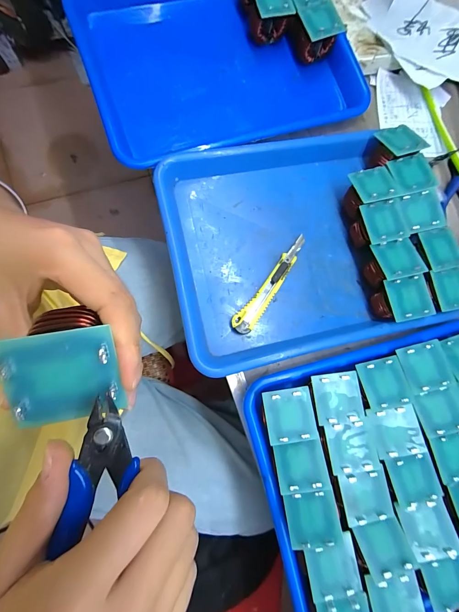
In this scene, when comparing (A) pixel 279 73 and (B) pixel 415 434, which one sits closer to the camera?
(B) pixel 415 434

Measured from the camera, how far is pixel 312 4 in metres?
0.34

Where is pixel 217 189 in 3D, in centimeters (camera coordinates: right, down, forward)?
(-1.5, -14.2, 33.5)

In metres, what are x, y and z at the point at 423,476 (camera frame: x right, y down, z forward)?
(0.186, 0.163, 0.261)

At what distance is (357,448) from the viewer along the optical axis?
261mm

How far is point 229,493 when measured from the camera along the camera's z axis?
13.94 inches

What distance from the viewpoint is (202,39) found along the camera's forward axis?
1.206 ft

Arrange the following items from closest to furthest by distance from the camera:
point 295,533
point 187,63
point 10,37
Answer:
1. point 295,533
2. point 187,63
3. point 10,37

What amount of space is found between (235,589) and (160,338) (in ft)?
1.34

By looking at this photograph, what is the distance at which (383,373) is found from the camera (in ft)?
0.90

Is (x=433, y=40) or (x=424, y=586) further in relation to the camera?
(x=433, y=40)

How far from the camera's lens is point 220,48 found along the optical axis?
14.62 inches

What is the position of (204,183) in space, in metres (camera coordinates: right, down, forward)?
(-0.031, -0.149, 0.334)

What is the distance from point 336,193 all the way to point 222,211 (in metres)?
0.15

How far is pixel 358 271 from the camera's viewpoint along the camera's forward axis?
34.2 centimetres

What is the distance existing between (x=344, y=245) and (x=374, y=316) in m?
0.10

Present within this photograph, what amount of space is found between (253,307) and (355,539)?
0.777 ft

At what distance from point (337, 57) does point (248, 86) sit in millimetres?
129

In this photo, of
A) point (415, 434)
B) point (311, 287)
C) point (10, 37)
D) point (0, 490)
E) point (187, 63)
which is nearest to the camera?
point (0, 490)

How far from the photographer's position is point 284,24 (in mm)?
361

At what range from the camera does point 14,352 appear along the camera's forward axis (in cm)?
11.2

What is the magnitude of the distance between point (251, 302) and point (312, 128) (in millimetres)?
231

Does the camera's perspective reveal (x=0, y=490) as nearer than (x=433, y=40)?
Yes
